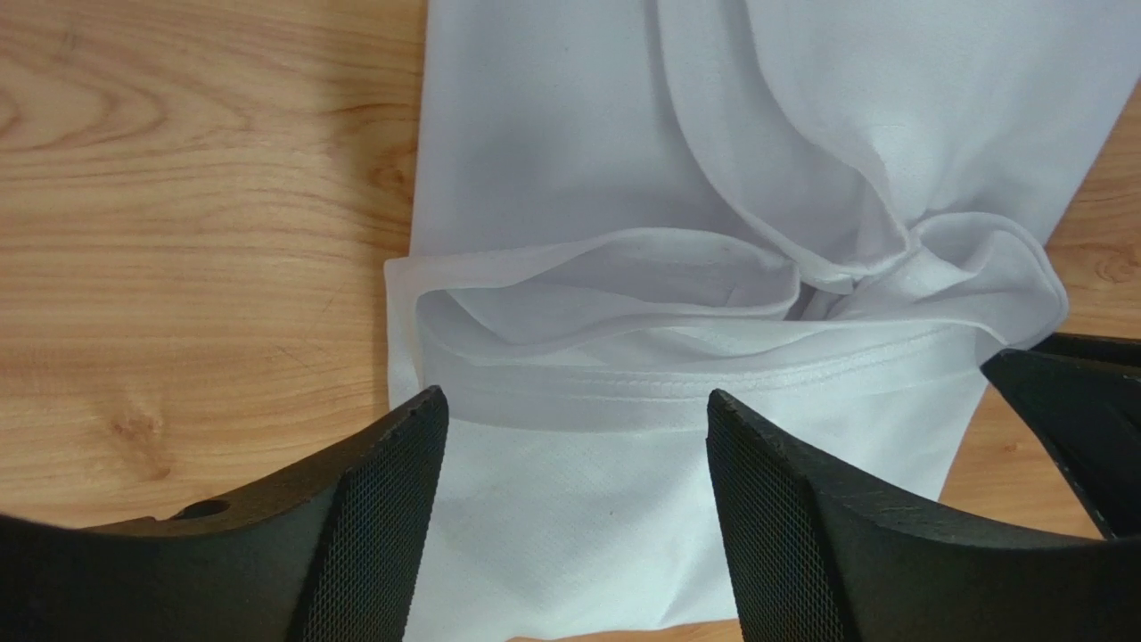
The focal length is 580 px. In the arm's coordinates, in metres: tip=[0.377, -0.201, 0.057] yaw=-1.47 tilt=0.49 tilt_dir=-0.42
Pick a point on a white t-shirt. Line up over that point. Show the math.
White t-shirt: at (563, 160)
Where the gripper would land: (553, 352)
Error right in the image ≈ 0.006 m
Error up in the image ≈ 0.053 m
Image right, in the arm's axes = (cos(yaw), sin(yaw)) = (cos(-1.47), sin(-1.47)) = (0.101, -0.995)
Image up, in the arm's axes = (-sin(yaw), cos(yaw)) = (0.995, 0.101)
Move = error right × image right + error up × image up = 0.006 × (0.101, -0.995) + 0.053 × (0.995, 0.101) = (0.053, -0.001) m
Target = tip + move = (0.377, -0.201) + (0.053, -0.001) = (0.430, -0.202) m
Length of the move = √(0.053² + (-0.001)²) = 0.053 m
Lined up to begin with (within 0.02 m)? 0.053 ≥ 0.02, so no
